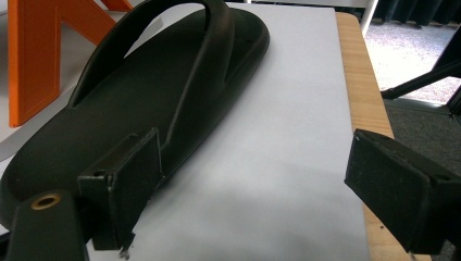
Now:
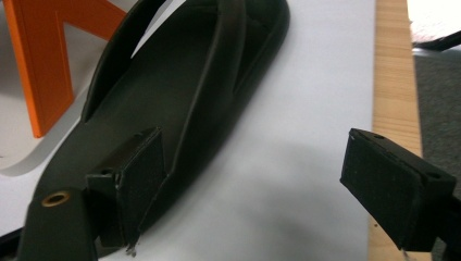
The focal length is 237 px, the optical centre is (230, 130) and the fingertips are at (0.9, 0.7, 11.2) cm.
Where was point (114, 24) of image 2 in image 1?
[106, 30]
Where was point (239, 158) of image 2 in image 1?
[230, 145]
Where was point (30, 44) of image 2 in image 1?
[26, 30]
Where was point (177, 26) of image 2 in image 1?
[167, 39]
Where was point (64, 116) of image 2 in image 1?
[47, 108]
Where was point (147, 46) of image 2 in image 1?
[138, 51]
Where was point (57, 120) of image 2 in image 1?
[39, 111]
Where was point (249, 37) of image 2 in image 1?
[235, 47]
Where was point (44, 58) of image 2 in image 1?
[36, 46]
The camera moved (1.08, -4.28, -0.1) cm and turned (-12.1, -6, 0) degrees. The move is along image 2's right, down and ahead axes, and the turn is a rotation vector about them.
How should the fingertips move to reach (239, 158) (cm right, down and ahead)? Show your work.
Match in image 1: (230, 145)
Lens distortion: small
Without the rotation = (230, 145) rotated by (12.1, 6, 0) degrees = (255, 95)
Shift in y = 95 - 158 = -63 px
Pixels from centre = 95 - 130 = -35 px
Depth = (focal length × move down - pixels from centre × move ahead) / shift = (237 × (-4.28) - (-35) × (-0.1)) / (-63) = (-1014.36 - 3.5) / (-63) = -1017.86 / (-63) = 16.2 cm
Right of the camera = (x - centre x) × depth / focal length = (239 - 230) × 16.2 / 237 = 0.6 cm
Down from the camera = (y - centre y) × depth / focal length = (158 - 130) × 16.2 / 237 = 1.9 cm
Offset = (right, down, depth) - fingertips = (0.6, 1.9, 16.2) - (0.9, 0.7, 11.2) = (-0.3, 1.2, 5.0) cm
Is that point where the fingertips would close? no
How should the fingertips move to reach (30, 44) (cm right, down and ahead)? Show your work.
Match in image 1: (26, 30)
Lens distortion: small
Without the rotation = (26, 30) rotated by (12.1, 6, 0) degrees = (46, -24)
Shift in y = -24 - 44 = -68 px
Pixels from centre = -24 - 130 = -154 px
Depth = (focal length × move down - pixels from centre × move ahead) / shift = (237 × (-4.28) - (-154) × (-0.1)) / (-68) = (-1014.36 - 15.4) / (-68) = -1029.76 / (-68) = 15.1 cm
Right of the camera = (x - centre x) × depth / focal length = (30 - 230) × 15.1 / 237 = -12.7 cm
Down from the camera = (y - centre y) × depth / focal length = (44 - 130) × 15.1 / 237 = -5.5 cm
Offset = (right, down, depth) - fingertips = (-12.7, -5.5, 15.1) - (0.9, 0.7, 11.2) = (-13.6, -6.2, 3.9) cm
Is that point where the fingertips would close? no
